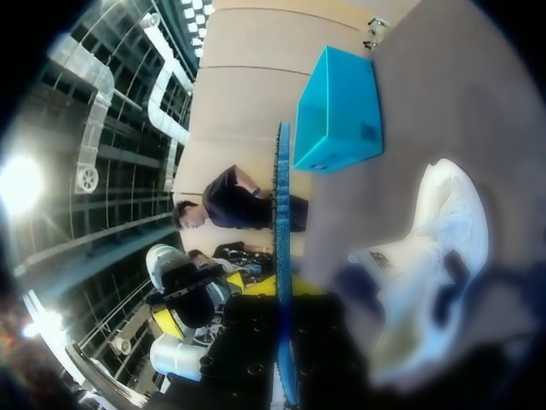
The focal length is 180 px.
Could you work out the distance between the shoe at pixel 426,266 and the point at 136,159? I'd say 6157 millimeters.
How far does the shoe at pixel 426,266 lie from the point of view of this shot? Around 121 millimeters.
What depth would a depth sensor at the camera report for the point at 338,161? 482 millimeters or so.
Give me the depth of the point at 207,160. I'd estimate 1611 millimeters.
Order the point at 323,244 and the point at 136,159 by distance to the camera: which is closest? the point at 323,244
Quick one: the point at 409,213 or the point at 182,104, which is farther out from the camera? The point at 182,104 is the more distant one.
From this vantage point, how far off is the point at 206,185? Roughly 1587 millimeters from the viewpoint.
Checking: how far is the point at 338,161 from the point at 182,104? 6855 millimeters
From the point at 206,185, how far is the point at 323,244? Just about 1326 millimeters.
